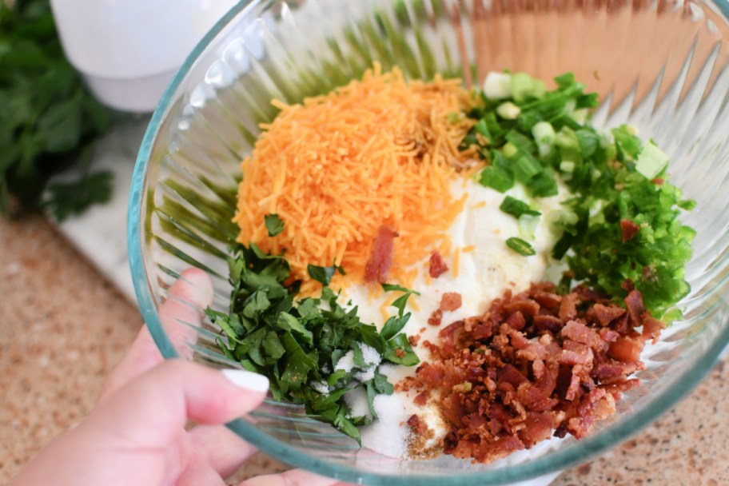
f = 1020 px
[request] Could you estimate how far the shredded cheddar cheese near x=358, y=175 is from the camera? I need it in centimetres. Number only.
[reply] 38.8
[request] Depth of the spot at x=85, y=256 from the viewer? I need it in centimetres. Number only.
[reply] 48.6
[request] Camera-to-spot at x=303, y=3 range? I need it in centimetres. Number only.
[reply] 44.0
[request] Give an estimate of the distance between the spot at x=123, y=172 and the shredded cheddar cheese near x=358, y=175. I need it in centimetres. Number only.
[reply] 17.4
